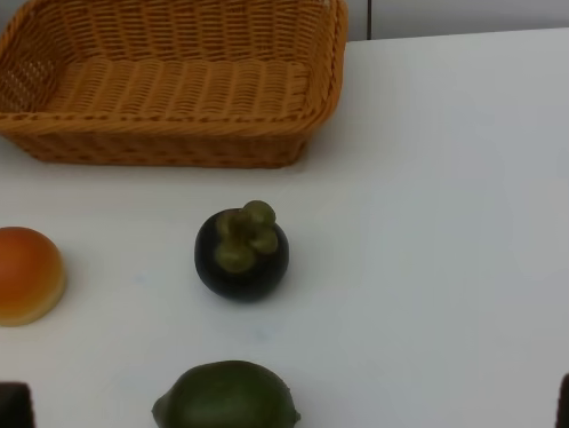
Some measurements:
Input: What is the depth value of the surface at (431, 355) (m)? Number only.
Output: 0.431
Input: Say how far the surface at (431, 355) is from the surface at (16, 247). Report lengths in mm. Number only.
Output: 273
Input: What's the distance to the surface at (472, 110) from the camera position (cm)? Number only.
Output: 59.7
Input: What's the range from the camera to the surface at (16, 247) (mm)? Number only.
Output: 451
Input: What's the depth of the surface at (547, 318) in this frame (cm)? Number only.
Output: 44.4
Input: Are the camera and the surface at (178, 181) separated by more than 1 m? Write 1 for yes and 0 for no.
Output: 0
